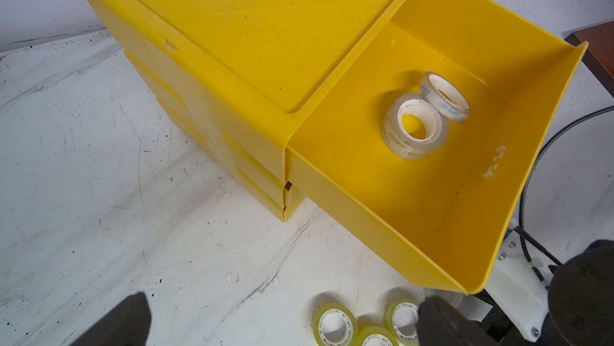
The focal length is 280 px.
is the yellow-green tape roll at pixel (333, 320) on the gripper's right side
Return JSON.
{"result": true}
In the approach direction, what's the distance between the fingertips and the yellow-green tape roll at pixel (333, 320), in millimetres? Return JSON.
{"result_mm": 137}
